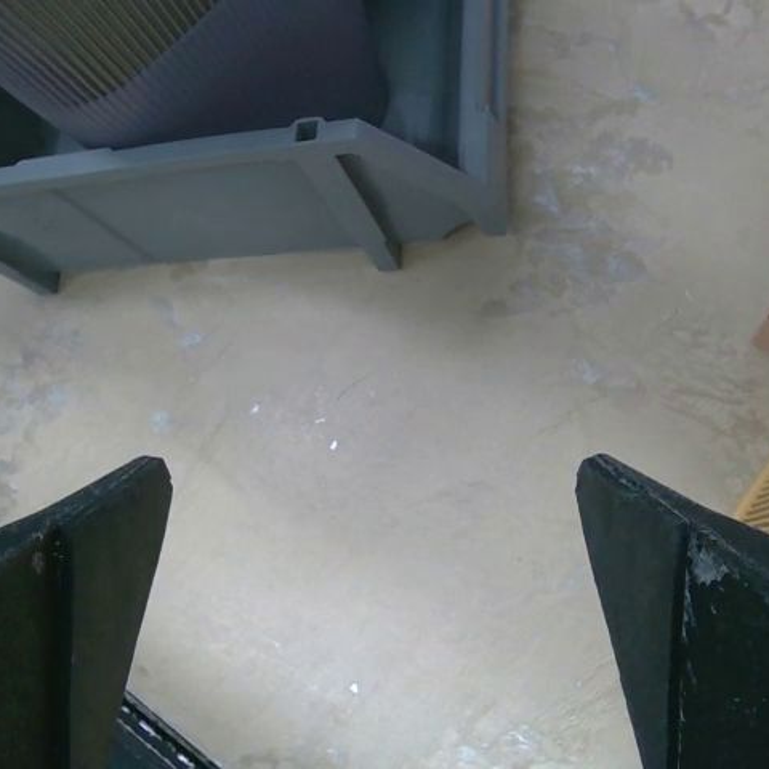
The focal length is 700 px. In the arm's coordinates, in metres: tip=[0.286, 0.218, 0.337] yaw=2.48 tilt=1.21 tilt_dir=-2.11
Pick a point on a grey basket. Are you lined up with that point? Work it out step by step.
Grey basket: at (47, 207)
Going straight down, the gripper lands at: (529, 561)
Gap right in the picture ≈ -0.301 m
Gap up in the picture ≈ 0.237 m
Picture right, in the arm's axes = (cos(yaw), sin(yaw)) = (cos(2.48), sin(2.48)) = (-0.789, 0.614)
Picture up, in the arm's axes = (-sin(yaw), cos(yaw)) = (-0.614, -0.789)
Move = gap right · picture right + gap up · picture up = -0.301 · (-0.789, 0.614) + 0.237 · (-0.614, -0.789) = (0.092, -0.372) m
Target = tip + move = (0.286, 0.218) + (0.092, -0.372) = (0.378, -0.154) m
Distance to move = √(0.092² + (-0.372)²) = 0.383 m
Lined up (within 0.02 m)? 0.383 ≥ 0.02, so no
